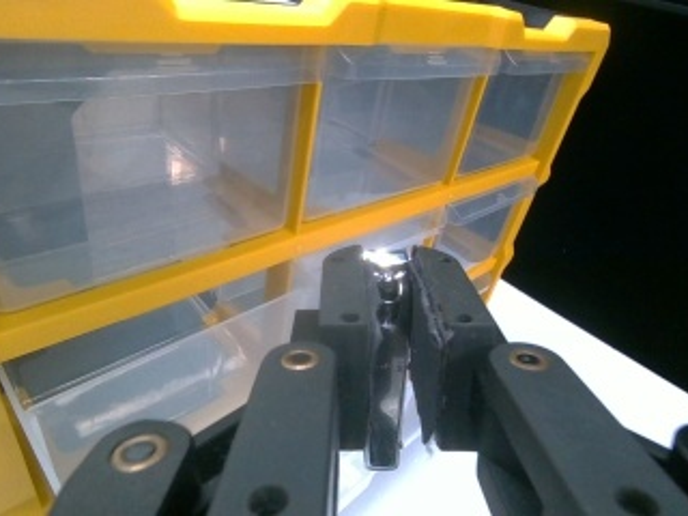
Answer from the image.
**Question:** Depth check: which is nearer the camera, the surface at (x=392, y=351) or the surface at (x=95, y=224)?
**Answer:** The surface at (x=392, y=351)

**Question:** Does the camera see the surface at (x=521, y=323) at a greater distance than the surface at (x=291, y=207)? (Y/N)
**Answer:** Y

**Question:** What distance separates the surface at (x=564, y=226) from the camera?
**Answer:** Approximately 118.4 cm

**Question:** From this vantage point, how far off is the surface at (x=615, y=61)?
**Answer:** Approximately 99.9 cm

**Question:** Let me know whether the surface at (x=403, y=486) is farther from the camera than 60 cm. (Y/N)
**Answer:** N

